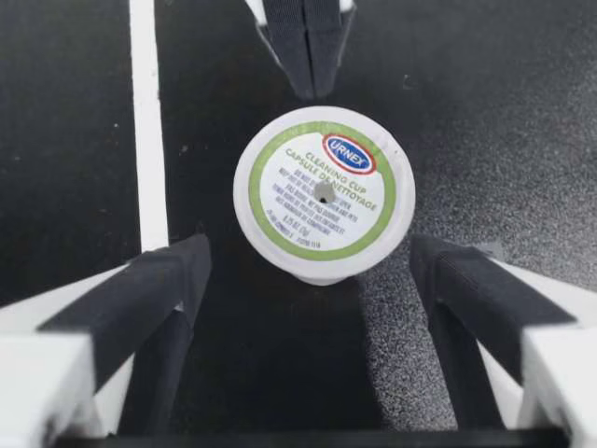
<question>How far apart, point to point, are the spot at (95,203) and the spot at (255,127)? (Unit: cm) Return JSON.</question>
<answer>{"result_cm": 5.8}</answer>
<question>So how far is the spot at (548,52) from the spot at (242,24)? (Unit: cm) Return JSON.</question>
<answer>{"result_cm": 11.2}</answer>
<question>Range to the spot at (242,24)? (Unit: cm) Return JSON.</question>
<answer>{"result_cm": 21.5}</answer>
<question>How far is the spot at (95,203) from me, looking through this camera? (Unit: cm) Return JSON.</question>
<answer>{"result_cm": 19.6}</answer>
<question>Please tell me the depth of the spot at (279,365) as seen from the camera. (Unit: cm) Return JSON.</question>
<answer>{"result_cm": 18.3}</answer>
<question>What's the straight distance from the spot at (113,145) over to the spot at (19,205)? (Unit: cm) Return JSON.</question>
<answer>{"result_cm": 3.6}</answer>
